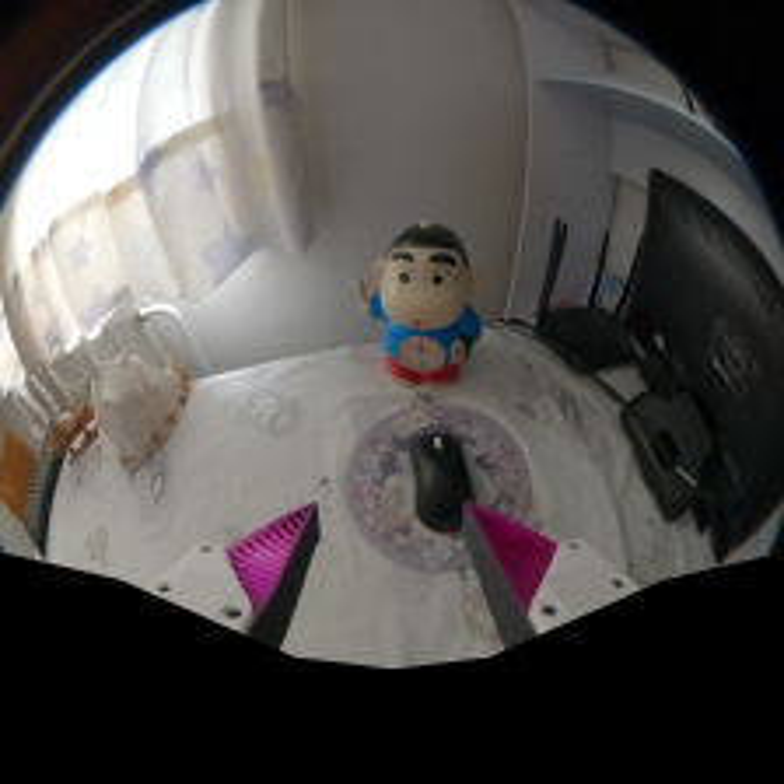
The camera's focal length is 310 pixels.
- the mouse aperture needed: 6.2 centimetres
- camera depth of the mouse: 31.5 centimetres
